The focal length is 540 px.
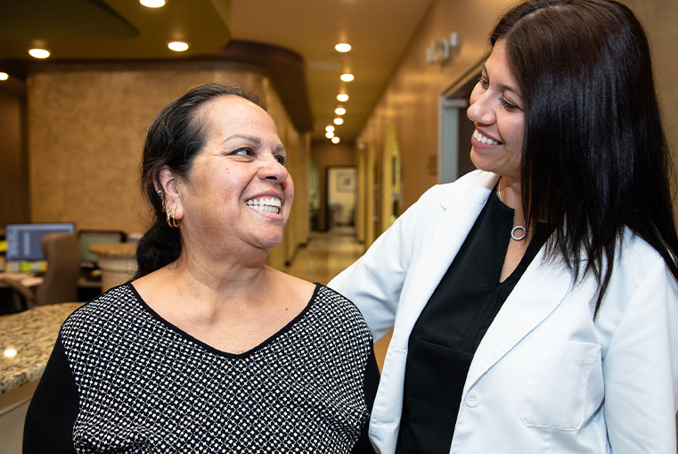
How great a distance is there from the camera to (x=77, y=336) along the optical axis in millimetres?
1124

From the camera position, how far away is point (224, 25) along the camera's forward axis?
191 inches

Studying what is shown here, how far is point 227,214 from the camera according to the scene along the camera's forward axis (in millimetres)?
1180

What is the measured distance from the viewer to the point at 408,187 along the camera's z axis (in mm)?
6500

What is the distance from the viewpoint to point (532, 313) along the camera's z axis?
1.11 metres

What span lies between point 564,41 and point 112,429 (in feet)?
3.81

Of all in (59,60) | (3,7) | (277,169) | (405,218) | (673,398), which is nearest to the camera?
(673,398)

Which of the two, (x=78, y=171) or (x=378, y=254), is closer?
(x=378, y=254)

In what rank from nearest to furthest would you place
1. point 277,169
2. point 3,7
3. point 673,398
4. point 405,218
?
point 673,398 < point 277,169 < point 405,218 < point 3,7

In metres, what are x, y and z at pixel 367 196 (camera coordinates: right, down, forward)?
(0.76, -0.81, 14.34)

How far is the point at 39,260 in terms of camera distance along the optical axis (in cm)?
574

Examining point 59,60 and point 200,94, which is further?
point 59,60

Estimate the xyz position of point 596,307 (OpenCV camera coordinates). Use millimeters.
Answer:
(509, 159, 1062)

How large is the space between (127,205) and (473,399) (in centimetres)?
654

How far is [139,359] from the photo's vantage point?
44.3 inches

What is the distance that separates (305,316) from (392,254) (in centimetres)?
32

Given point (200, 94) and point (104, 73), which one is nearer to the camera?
point (200, 94)

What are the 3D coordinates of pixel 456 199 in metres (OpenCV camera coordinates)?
(0.31, -0.07, 1.40)

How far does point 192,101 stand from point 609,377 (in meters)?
1.07

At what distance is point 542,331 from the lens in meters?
1.10

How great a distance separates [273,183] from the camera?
1229 millimetres

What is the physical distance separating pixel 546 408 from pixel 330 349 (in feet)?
1.60

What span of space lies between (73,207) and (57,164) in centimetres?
58
